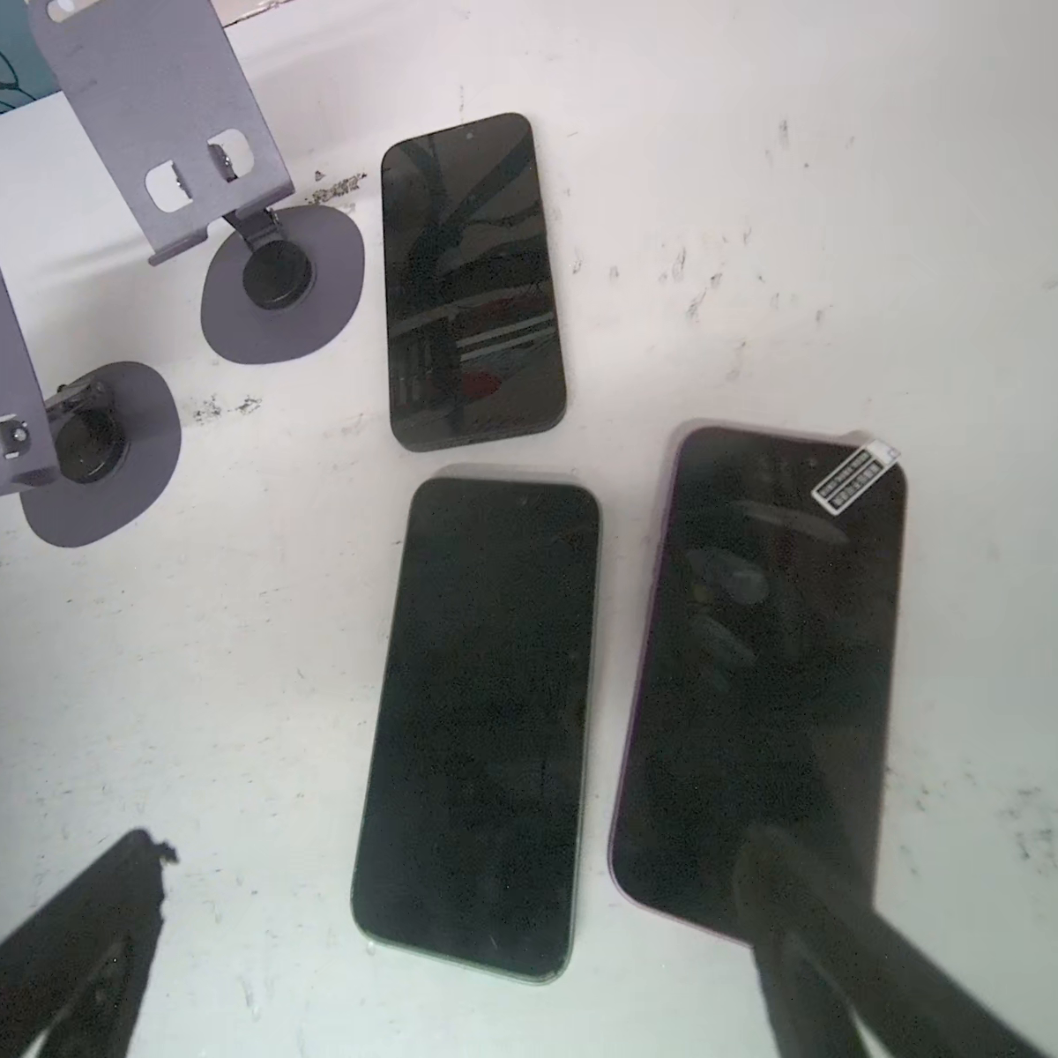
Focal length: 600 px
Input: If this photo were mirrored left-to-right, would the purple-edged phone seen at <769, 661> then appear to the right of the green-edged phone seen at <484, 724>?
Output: No.
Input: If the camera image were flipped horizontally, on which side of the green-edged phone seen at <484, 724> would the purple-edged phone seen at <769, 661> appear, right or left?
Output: Left.
